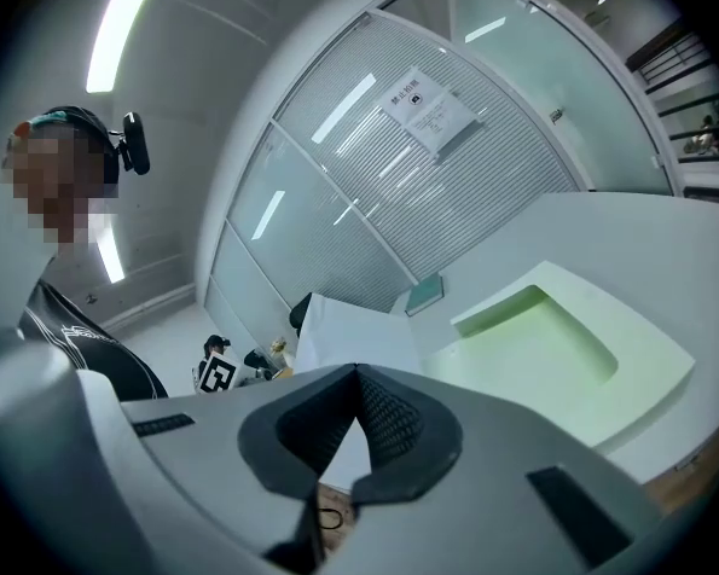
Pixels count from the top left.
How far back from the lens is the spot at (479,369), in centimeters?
Approximately 29.0 cm.
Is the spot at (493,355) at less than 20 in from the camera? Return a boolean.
True
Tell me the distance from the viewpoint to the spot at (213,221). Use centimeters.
Approximately 176.2 cm.
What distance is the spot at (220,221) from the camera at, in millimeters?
Approximately 1704 mm.
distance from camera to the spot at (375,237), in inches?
Approximately 43.5 in.
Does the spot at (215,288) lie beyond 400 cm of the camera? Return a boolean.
False
